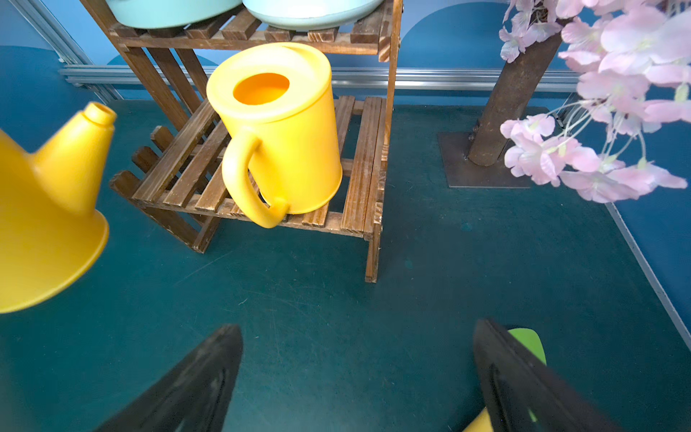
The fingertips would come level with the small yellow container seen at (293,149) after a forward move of 12.4 centimetres.
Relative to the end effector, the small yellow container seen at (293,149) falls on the left.
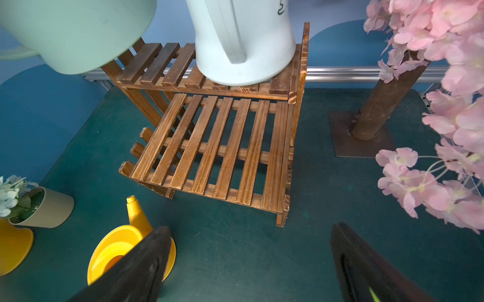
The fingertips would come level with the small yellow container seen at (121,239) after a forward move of 13.4 centimetres.
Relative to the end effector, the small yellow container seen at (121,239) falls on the left.
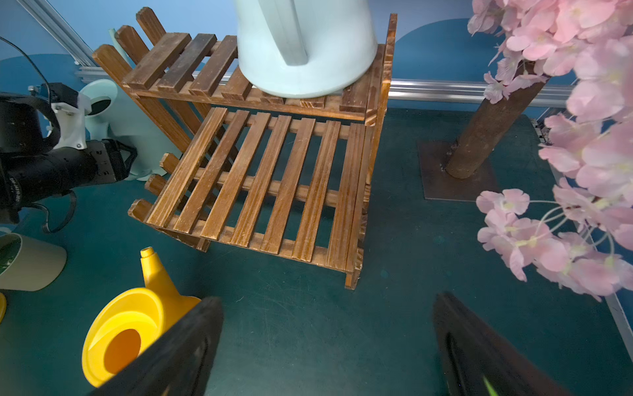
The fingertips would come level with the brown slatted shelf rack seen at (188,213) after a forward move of 19.5 centimetres.
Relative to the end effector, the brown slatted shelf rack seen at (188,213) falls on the left.
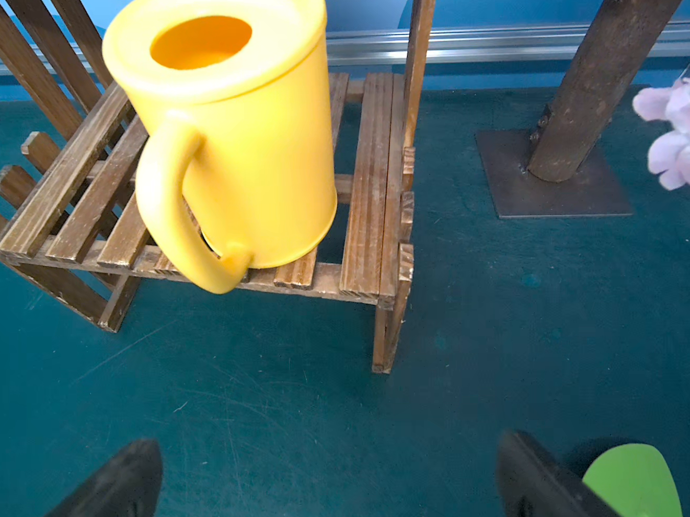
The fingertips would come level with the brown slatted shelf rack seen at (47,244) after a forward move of 17.8 centimetres.
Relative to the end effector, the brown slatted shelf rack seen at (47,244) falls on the left.
